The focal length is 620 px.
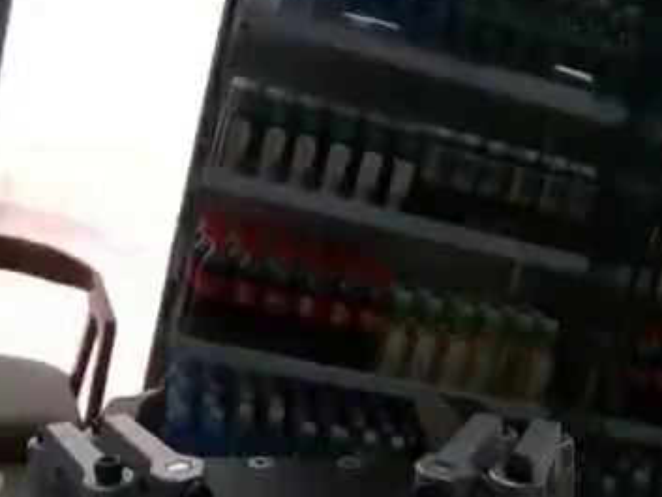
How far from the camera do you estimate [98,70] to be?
5.604 ft

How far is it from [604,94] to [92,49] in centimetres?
132.8

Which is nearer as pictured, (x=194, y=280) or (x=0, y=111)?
(x=194, y=280)

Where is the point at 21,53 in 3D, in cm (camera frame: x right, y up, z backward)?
(-87.8, 55.4, -165.9)

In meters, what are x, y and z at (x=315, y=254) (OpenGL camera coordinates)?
(-0.038, -0.013, -1.389)

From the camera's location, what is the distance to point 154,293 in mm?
1824

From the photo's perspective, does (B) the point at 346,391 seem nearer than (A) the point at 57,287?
Yes

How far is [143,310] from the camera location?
1825 mm

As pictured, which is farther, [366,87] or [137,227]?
[137,227]

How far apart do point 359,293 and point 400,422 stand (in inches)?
14.92

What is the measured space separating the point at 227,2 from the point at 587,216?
3.410 ft

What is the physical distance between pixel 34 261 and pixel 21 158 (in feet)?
1.17

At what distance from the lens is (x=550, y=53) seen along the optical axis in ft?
4.66

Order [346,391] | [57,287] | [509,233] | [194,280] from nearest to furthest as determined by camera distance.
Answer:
[194,280], [509,233], [346,391], [57,287]

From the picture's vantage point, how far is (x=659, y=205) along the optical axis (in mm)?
1376

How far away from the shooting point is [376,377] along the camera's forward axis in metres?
1.38

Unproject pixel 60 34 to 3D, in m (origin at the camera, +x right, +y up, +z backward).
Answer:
(-0.766, 0.607, -1.673)

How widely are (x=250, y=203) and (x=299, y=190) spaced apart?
28.7 centimetres

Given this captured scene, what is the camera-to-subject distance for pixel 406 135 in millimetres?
1360

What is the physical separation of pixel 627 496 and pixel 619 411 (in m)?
0.21

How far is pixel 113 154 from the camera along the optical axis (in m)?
1.75

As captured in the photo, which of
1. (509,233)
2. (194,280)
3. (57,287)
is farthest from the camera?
(57,287)

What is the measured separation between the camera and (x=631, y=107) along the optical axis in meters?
1.47
